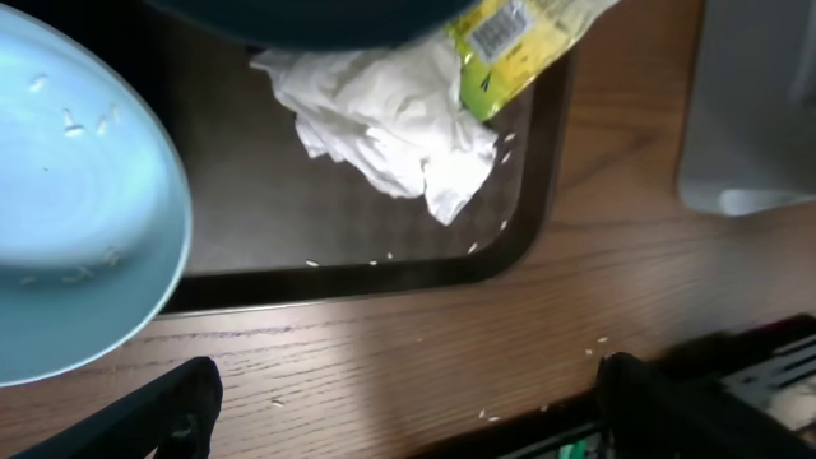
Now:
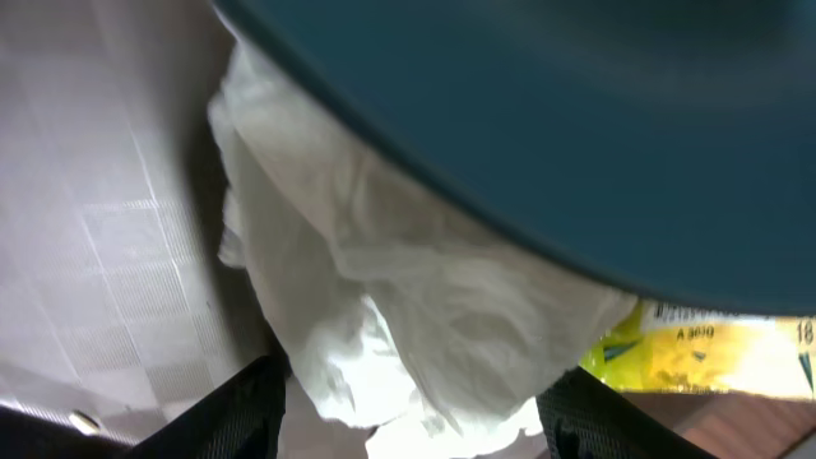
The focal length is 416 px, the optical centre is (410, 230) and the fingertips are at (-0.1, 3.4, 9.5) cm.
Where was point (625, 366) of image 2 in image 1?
[495, 87]
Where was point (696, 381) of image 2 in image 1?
[533, 69]
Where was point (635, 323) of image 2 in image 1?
[481, 65]
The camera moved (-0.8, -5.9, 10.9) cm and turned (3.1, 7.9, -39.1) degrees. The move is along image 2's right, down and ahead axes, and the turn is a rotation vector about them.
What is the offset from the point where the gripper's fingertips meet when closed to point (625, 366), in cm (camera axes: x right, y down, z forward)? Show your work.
Same point in image 1: (495, 87)
Lens distortion: small
Without the rotation = (495, 87) rotated by (-3.1, -7.9, 39.1) degrees = (500, 177)
Disparity in y = 177 - 366 = -189 px
Pixels from centre = 177 - 230 = -53 px
Depth = (focal length × move down - pixels from centre × move ahead) / disparity = (416 × (-5.9) - (-53) × 10.9) / (-189) = (-2454.4 - (-577.7)) / (-189) = -1876.7 / (-189) = 9.9 cm
Right of the camera = (x - centre x) × depth / focal length = (625 - 410) × 9.9 / 416 = 5.1 cm
Down from the camera = (y - centre y) × depth / focal length = (366 - 230) × 9.9 / 416 = 3.2 cm
From the fingertips = (right, down, depth) - fingertips = (5.1, 3.2, 9.9) - (-0.1, 3.4, 9.5) = (5.2, -0.2, 0.4) cm
Would the fingertips close on that exact spot? no
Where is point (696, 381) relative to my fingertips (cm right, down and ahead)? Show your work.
Same point in image 1: (533, 69)
Lens distortion: small
Without the rotation = (533, 69) rotated by (-3.1, -7.9, 39.1) degrees = (537, 187)
Disparity in y = 187 - 381 = -194 px
Pixels from centre = 187 - 230 = -43 px
Depth = (focal length × move down - pixels from centre × move ahead) / disparity = (416 × (-5.9) - (-43) × 10.9) / (-194) = (-2454.4 - (-468.7)) / (-194) = -1985.7 / (-194) = 10.2 cm
Right of the camera = (x - centre x) × depth / focal length = (696 - 410) × 10.2 / 416 = 7.0 cm
Down from the camera = (y - centre y) × depth / focal length = (381 - 230) × 10.2 / 416 = 3.7 cm
From the fingertips = (right, down, depth) - fingertips = (7.0, 3.7, 10.2) - (-0.1, 3.4, 9.5) = (7.1, 0.3, 0.7) cm
Would the fingertips close on that exact spot? no
